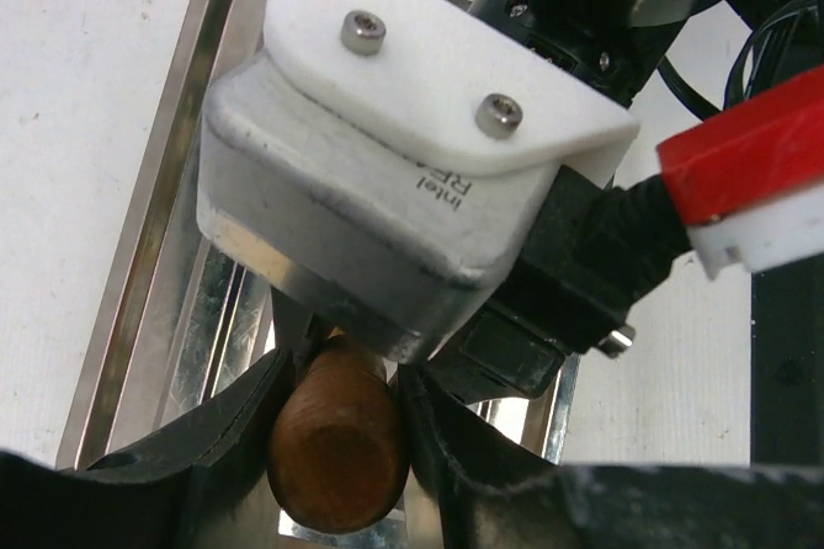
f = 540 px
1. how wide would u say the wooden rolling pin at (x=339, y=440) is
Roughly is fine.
Roughly 3 centimetres.
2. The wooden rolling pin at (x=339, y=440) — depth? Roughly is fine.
10 centimetres, roughly.
